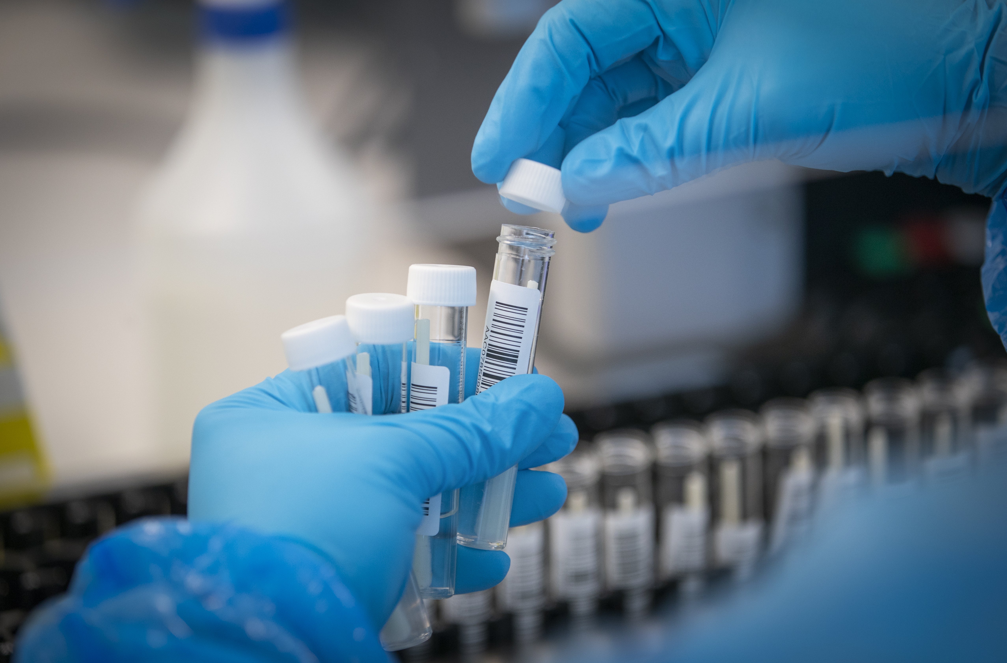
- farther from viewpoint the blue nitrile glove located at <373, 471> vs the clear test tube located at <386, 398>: the clear test tube
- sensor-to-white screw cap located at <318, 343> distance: 11 in
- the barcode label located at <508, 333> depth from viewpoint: 12 in
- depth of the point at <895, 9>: 12 in
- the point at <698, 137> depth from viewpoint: 12 in
